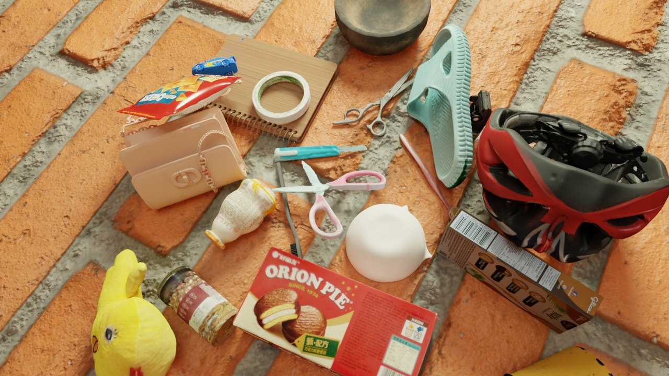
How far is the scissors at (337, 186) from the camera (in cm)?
69.2
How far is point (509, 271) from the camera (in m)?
0.593
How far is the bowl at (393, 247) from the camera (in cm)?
66.6
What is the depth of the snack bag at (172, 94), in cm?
70.9
